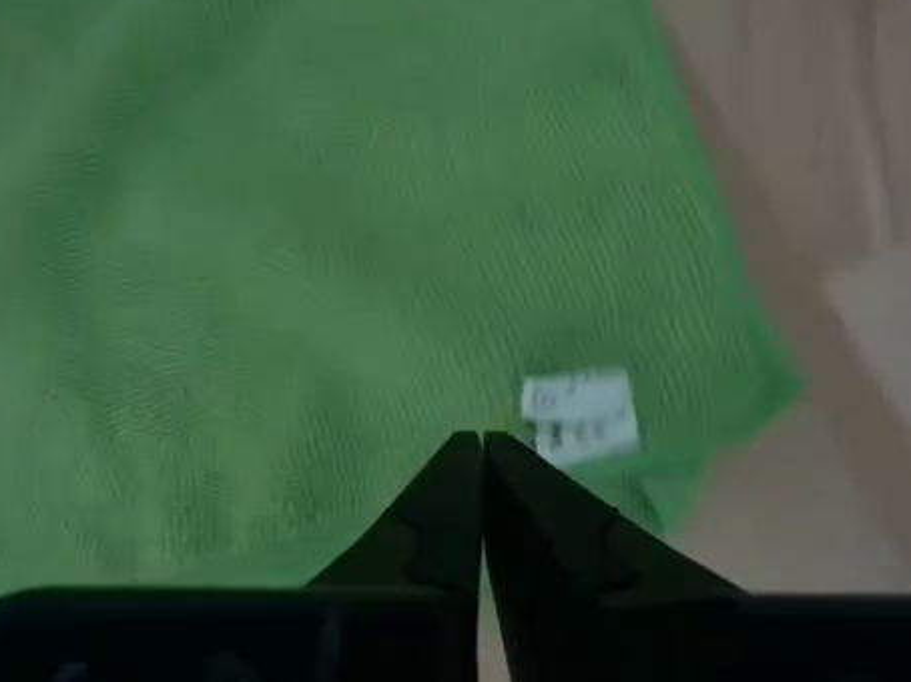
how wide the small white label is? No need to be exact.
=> 2 cm
